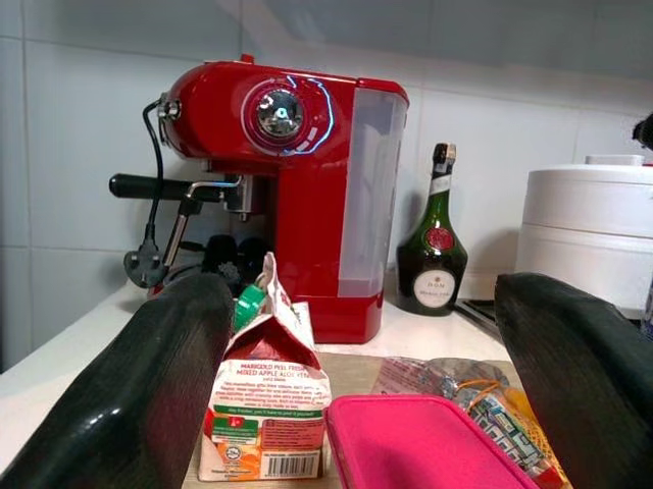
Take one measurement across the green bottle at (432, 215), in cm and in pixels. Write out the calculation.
Physical size: about 22.6 cm
Edge pixels: (432, 153), (432, 312)
Apparent size = 312 - 153 = 159 px
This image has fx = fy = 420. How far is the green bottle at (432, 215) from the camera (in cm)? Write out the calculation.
Distance = focal length * physical size / apparent size = 420 * 22.6 / 159 = 59.7 cm
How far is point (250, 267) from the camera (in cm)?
52.3
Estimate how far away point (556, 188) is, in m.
0.499
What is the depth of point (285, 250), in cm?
43.3
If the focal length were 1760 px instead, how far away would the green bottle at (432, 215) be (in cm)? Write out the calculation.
Distance = focal length * physical size / apparent size = 1760 * 22.6 / 159 = 250.2 cm
